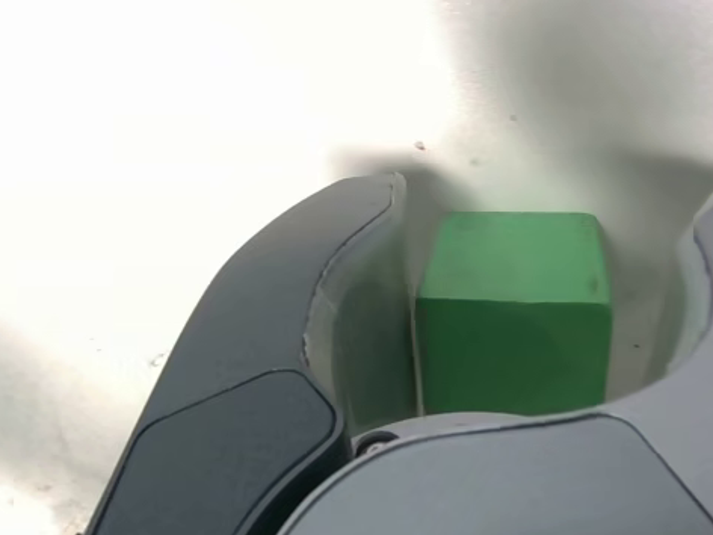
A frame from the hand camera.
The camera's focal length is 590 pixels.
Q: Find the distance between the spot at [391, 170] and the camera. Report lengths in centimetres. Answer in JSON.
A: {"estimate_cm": 15.3}
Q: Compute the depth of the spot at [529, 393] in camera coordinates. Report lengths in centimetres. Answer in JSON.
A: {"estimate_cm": 12.6}
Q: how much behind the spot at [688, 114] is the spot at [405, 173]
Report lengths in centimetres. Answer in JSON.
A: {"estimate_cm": 2.6}
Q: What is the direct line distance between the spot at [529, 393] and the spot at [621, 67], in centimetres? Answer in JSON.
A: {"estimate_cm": 7.5}
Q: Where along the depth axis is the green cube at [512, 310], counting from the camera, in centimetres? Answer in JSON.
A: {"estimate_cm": 11.8}
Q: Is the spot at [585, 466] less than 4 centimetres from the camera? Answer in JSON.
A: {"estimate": false}
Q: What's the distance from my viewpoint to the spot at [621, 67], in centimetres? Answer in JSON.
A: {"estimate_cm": 12.5}
